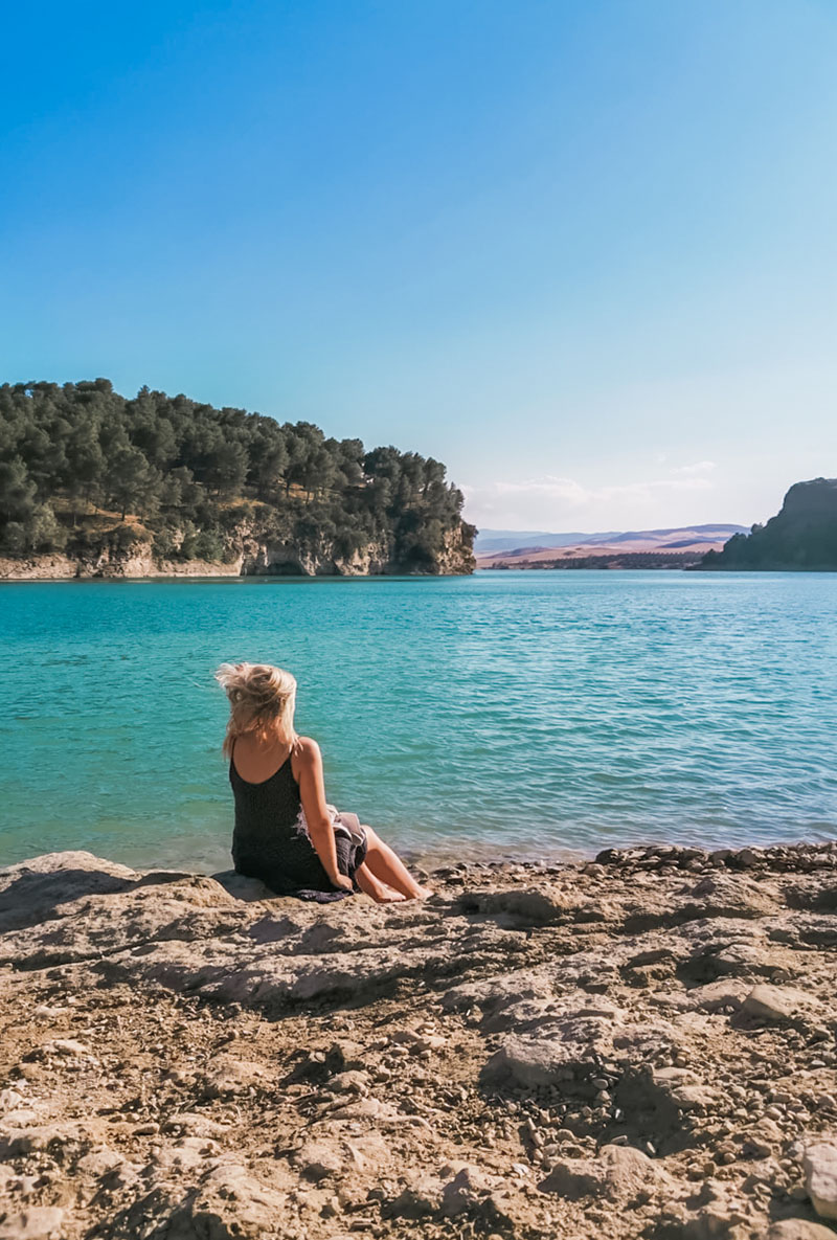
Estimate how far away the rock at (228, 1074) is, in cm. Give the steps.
Endpoints: (202, 1077), (262, 1076)
Actual span ≈ 24.0 cm
Span in pixels = √((262 − 202)² + (1077 − 1076)²) = 60 px
Focal length ≈ 750 px
Depth = focal length × actual span / span in pixels = 750 × 24.0 / 60 = 300.0 cm
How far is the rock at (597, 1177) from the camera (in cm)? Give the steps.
Endpoints: (550, 1169), (670, 1179)
Actual span ≈ 34.9 cm
Span in pixels = √((670 − 550)² + (1179 − 1169)²) = 120 px
Depth = focal length × actual span / span in pixels = 750 × 34.9 / 120 = 218.1 cm
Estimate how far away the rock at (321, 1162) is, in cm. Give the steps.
Endpoints: (292, 1162), (343, 1162)
Actual span ≈ 15.9 cm
Span in pixels = 343 − 292 = 51 px
Depth = focal length × actual span / span in pixels = 750 × 15.9 / 51 = 233.8 cm
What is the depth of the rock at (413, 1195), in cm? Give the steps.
Endpoints: (389, 1203), (441, 1203)
Actual span ≈ 14.9 cm
Span in pixels = 441 − 389 = 52 px
Depth = focal length × actual span / span in pixels = 750 × 14.9 / 52 = 214.9 cm
